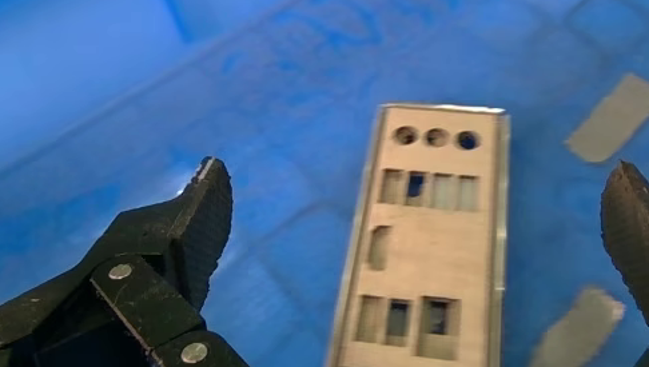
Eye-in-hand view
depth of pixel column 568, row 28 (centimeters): 28.5
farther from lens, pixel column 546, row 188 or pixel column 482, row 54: pixel column 482, row 54
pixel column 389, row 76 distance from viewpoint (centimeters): 28.9
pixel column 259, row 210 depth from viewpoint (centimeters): 26.0
